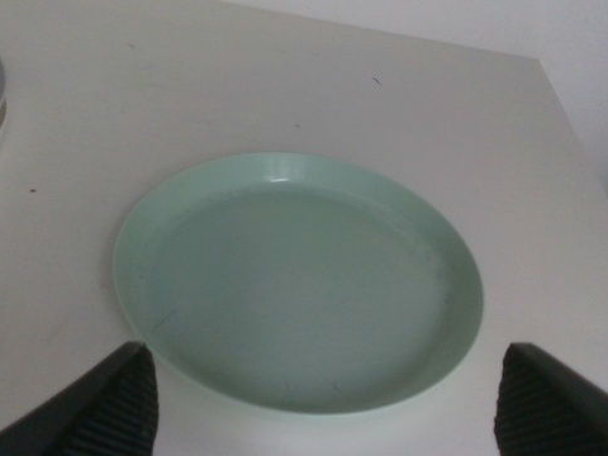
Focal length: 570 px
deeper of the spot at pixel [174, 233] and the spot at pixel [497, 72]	the spot at pixel [497, 72]
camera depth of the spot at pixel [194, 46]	50.0 cm
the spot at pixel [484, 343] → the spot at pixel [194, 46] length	35.2 cm
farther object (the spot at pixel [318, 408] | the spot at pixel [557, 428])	the spot at pixel [318, 408]
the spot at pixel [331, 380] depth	26.9 cm
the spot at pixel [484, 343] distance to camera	30.2 cm
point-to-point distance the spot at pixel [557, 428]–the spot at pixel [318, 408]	17.3 cm
